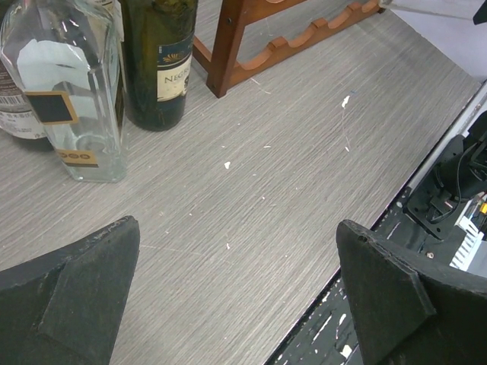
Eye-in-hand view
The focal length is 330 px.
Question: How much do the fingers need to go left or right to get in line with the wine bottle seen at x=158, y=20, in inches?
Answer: left 2.7 in

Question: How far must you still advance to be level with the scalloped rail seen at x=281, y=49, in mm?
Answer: around 393 mm

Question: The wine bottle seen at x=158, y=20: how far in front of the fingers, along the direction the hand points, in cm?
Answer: around 20.3 cm

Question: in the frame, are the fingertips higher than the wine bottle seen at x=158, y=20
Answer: no

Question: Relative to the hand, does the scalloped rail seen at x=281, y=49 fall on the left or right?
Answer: right

